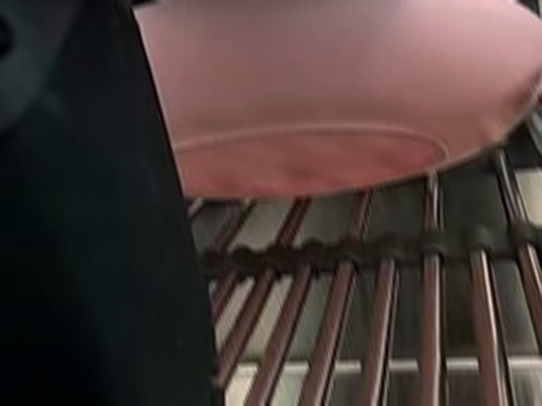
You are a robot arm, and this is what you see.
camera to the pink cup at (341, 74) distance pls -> I'd say 11.4 centimetres.
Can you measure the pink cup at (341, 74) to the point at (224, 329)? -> It's about 11.2 centimetres.
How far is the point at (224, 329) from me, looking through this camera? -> It's about 20.0 centimetres away.
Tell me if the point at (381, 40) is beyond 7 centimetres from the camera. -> Yes
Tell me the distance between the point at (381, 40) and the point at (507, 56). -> Approximately 2.9 centimetres.
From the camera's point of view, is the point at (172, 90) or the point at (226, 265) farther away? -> The point at (226, 265) is further away.
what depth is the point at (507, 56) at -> That's 12.4 centimetres.
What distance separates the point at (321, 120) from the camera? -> Approximately 11.8 centimetres.
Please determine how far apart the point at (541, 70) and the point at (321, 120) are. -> Somewhere around 5.3 centimetres.
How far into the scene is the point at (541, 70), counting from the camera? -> 13.1 centimetres.
